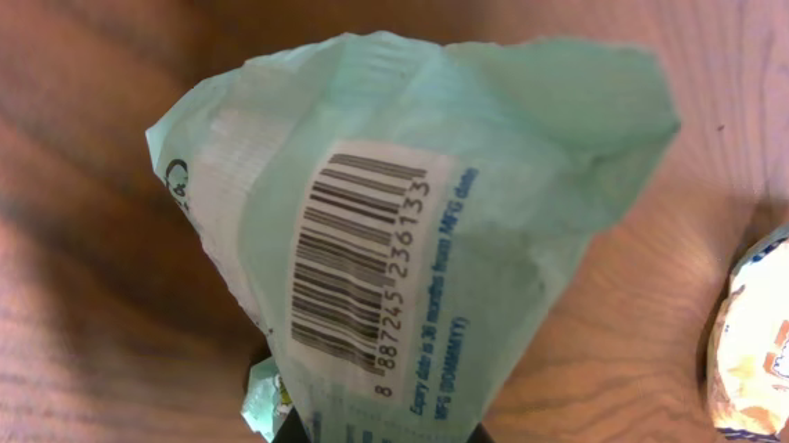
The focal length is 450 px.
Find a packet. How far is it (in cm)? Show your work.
Pixel: (763, 331)
Endpoints: (756, 440), (767, 237)
Size in pixels = √((767 - 756)² + (440 - 237)²) = 203 px
Physical size ≈ 16.6 cm
Distance from the camera = focal length × physical size / size in pixels = 450 × 16.6 / 203 = 36.8 cm
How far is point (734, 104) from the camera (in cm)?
28.0
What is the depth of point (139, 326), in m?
0.10
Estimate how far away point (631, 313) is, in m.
0.27
